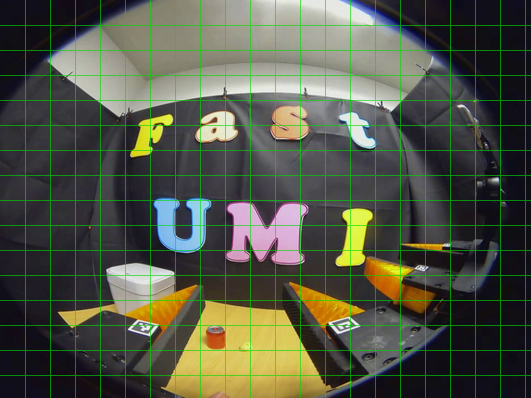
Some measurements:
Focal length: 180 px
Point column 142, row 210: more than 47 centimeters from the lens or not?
yes
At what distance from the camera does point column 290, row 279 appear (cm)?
The distance between the lens and point column 290, row 279 is 74.8 centimeters.
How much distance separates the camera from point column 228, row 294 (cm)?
Point column 228, row 294 lies at roughly 77.8 centimeters from the camera.
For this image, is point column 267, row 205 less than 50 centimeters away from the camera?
no
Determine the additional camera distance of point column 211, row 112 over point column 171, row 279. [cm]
The depth of point column 211, row 112 exceeds that of point column 171, row 279 by 33.4 centimeters.
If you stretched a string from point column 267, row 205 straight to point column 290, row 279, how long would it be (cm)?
The segment joining point column 267, row 205 and point column 290, row 279 has a length of 41.2 centimeters.
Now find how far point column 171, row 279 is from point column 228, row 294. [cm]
Going straight from point column 228, row 294 to point column 171, row 279 covers 36.8 centimeters.
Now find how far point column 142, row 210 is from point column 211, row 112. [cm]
Measured point to point, point column 211, row 112 and point column 142, row 210 are 75.4 centimeters apart.
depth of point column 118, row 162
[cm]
Point column 118, row 162 lies at roughly 83.4 centimeters from the camera.
